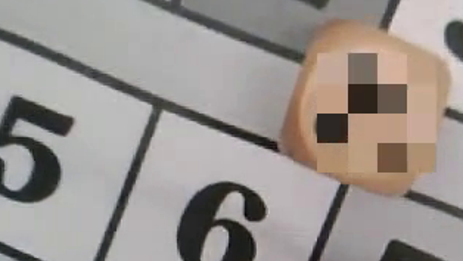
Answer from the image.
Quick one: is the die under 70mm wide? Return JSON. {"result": true}
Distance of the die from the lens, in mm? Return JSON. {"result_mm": 139}
